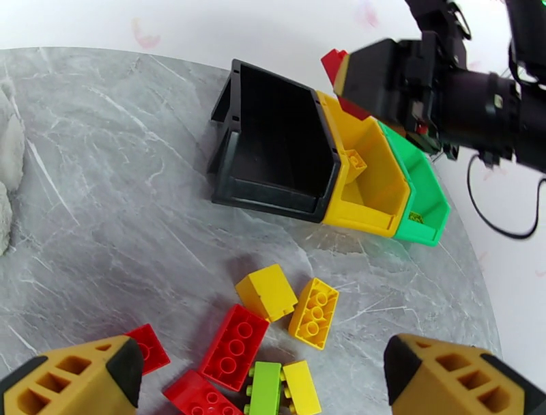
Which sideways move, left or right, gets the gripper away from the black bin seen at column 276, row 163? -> left
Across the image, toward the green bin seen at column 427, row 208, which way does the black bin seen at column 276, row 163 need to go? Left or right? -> right
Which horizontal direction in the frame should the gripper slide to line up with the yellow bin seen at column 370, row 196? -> right
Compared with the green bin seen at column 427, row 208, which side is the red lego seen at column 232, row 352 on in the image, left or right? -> left
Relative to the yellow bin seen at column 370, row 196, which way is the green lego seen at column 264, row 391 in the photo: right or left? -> left
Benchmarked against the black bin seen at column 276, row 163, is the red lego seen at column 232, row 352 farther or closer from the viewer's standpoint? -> closer
